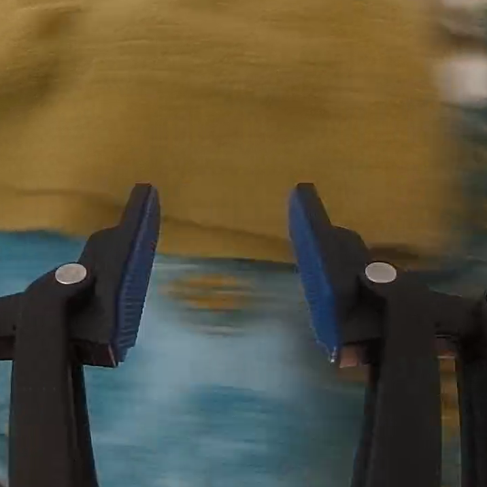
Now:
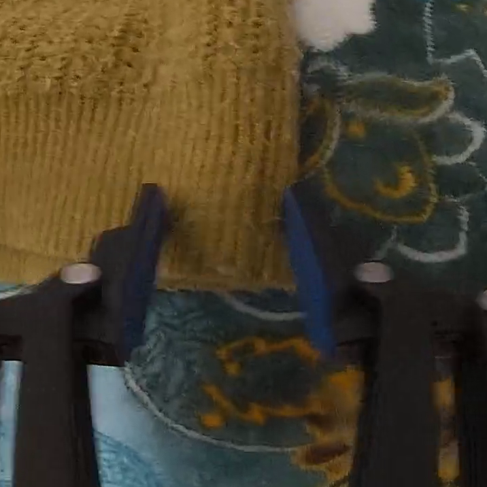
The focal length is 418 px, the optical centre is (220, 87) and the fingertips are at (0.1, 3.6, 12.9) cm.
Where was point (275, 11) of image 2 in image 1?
[427, 69]
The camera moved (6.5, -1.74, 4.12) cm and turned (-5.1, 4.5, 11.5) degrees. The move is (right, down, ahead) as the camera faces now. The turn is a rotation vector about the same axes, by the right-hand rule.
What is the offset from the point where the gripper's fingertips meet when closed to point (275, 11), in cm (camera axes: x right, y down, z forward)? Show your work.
In image 1: (427, 69)
Lens distortion: too large to triangulate
Estimated depth ~ 14.6 cm
Right of the camera = (x - centre x) * depth / focal length = (275 - 220) * 14.6 / 418 = 1.9 cm
Down from the camera = (y - centre y) * depth / focal length = (11 - 87) * 14.6 / 418 = -2.7 cm
Offset = (right, down, depth) - fingertips = (1.9, -2.7, 14.6) - (0.1, 3.6, 12.9) = (1.8, -6.3, 1.7) cm
Is that point where the fingertips would close? no
